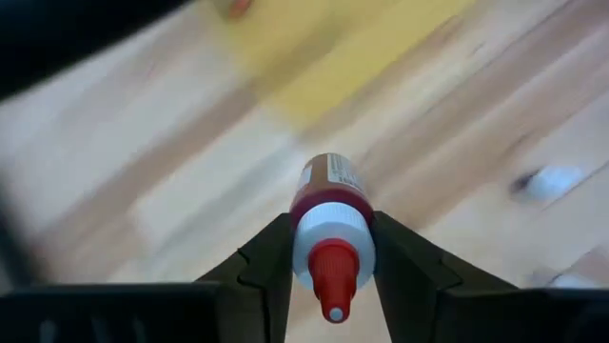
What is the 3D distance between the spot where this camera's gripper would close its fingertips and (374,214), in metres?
0.015

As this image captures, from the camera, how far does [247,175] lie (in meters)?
0.281

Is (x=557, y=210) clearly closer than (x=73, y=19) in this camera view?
Yes

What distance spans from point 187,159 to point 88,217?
0.374 ft

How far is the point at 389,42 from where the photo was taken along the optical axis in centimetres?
28.1

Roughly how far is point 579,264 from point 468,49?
0.198m

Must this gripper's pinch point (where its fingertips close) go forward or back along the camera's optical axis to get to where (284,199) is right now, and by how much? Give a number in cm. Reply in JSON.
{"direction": "forward", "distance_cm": 16.5}

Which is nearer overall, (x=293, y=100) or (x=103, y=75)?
(x=293, y=100)

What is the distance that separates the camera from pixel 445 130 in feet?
0.872

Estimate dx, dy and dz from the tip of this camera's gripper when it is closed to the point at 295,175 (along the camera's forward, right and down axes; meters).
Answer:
(0.167, -0.020, -0.018)

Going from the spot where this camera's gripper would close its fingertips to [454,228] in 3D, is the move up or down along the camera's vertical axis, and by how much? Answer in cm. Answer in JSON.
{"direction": "down", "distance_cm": 2.5}

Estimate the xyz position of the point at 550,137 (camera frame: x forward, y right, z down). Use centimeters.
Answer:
(25.5, 20.4, -3.1)

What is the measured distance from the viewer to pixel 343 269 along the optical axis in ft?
0.284

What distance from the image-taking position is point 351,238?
9.6cm

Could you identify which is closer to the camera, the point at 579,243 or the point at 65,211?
the point at 579,243

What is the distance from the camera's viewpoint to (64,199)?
0.987 feet

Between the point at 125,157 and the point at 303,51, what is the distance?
0.656 feet

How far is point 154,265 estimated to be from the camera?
0.281 m

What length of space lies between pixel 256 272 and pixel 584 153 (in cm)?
30.4

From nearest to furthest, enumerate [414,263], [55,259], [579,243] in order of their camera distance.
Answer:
1. [414,263]
2. [579,243]
3. [55,259]

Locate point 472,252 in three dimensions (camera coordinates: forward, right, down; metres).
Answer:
(0.250, 0.135, 0.064)

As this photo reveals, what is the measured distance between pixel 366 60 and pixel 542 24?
155 millimetres

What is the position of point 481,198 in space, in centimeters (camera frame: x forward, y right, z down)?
(25.5, 14.6, 2.0)

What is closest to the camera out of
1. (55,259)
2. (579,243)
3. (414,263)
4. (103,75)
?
(414,263)

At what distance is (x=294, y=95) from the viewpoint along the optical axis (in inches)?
11.24

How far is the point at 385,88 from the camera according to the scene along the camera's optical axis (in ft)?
0.907

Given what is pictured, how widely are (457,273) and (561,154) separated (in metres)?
0.263
